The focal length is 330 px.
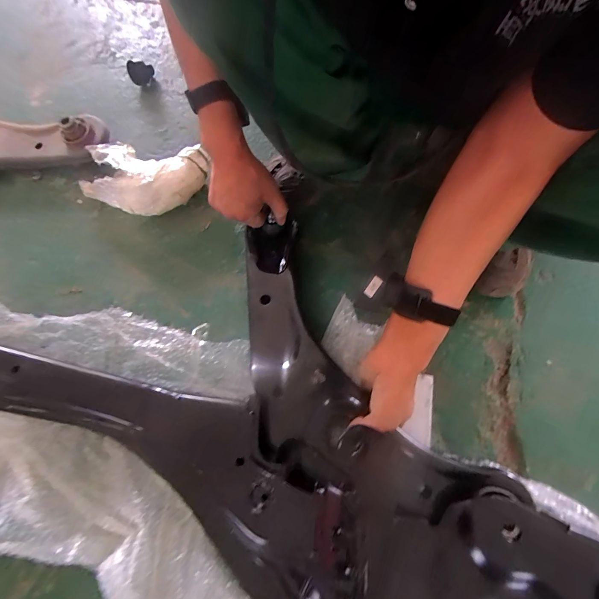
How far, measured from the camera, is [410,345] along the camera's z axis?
0.358 metres

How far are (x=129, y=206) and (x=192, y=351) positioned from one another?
0.924 feet

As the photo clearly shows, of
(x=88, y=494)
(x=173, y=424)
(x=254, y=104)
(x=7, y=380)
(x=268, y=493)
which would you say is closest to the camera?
(x=254, y=104)

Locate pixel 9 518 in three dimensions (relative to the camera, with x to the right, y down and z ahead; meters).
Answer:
(-0.340, 0.257, 0.386)

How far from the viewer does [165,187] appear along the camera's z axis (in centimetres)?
55.3

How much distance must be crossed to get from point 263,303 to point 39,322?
0.322 meters

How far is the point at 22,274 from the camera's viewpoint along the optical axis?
0.560 m

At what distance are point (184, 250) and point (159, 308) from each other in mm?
112

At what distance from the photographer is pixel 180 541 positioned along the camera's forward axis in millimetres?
419

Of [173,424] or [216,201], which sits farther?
[173,424]

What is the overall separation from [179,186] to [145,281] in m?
0.172

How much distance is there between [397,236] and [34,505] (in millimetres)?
625

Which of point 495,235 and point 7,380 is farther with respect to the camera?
point 7,380

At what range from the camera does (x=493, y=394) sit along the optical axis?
0.476 m

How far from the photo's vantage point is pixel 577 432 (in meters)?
0.454

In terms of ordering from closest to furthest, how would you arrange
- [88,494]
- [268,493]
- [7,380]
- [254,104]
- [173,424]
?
[254,104] → [268,493] → [88,494] → [7,380] → [173,424]

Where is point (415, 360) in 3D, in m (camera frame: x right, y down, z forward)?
(0.125, 0.066, 0.356)

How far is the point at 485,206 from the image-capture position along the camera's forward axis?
30.2 centimetres

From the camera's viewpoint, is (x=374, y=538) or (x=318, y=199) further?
(x=318, y=199)

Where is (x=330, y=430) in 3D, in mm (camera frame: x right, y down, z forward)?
(43, 179, 451)

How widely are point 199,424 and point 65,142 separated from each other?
1.915ft

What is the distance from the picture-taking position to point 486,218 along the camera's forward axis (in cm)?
30.7

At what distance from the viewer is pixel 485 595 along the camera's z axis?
0.339 meters
